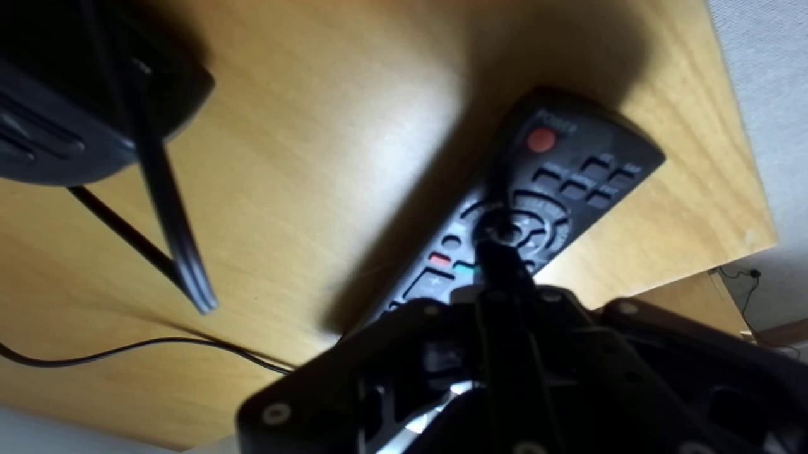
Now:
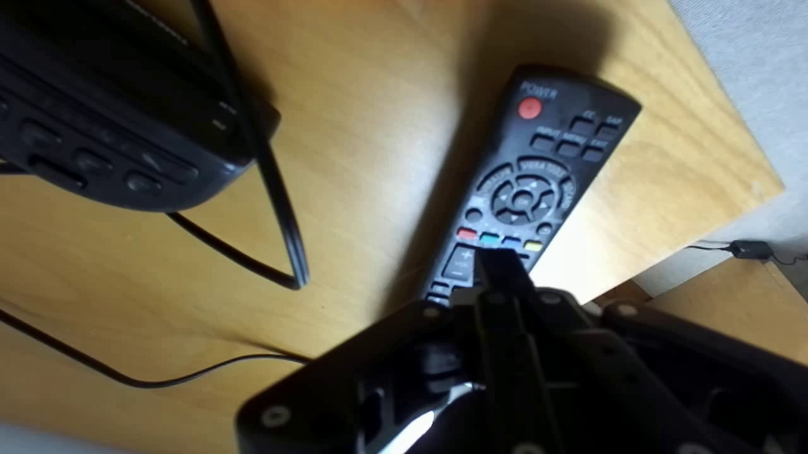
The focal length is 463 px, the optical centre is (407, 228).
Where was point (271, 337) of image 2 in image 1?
[194, 321]
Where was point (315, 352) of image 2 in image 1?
[248, 342]
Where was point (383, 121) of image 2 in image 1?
[347, 106]
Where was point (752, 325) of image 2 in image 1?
hidden
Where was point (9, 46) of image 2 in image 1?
out of view
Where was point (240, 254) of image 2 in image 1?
[149, 245]
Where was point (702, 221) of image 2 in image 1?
[684, 262]
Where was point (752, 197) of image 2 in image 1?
[742, 245]
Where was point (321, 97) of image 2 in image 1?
[271, 65]
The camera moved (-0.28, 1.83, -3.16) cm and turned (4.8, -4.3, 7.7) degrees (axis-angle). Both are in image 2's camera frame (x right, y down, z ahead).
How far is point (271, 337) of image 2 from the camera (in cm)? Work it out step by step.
Same point in image 1: (194, 321)
Lens distortion: small
Corrected for the turn = (194, 321) rotated by (-4.8, 4.3, -7.7) degrees = (247, 384)
Shift in y = 384 - 337 = 47 px
Pixels from centre = 384 - 228 = 156 px
Depth = (focal length * move down - pixels from centre * move ahead) / shift = (463 * 1.83 - 156 * (-3.16)) / 47 = (847.29 - (-492.96)) / 47 = 1340.25 / 47 = 28.5 cm
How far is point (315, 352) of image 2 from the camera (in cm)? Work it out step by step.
Same point in image 1: (248, 342)
Lens distortion: small
Corrected for the turn = (248, 342) rotated by (-4.8, 4.3, -7.7) degrees = (301, 399)
Shift in y = 399 - 352 = 47 px
Pixels from centre = 399 - 228 = 171 px
Depth = (focal length * move down - pixels from centre * move ahead) / shift = (463 * 1.83 - 171 * (-3.16)) / 47 = (847.29 - (-540.36)) / 47 = 1387.65 / 47 = 29.5 cm
